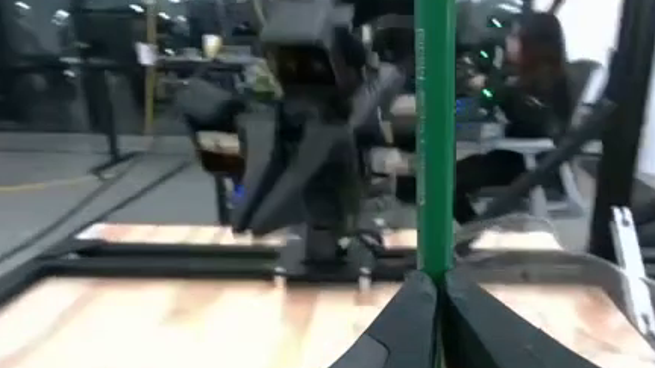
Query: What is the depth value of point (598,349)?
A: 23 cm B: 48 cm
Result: B
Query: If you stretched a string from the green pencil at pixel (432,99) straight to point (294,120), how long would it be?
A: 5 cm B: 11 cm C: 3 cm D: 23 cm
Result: D
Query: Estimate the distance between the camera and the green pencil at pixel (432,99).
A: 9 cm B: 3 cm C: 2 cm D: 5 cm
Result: A
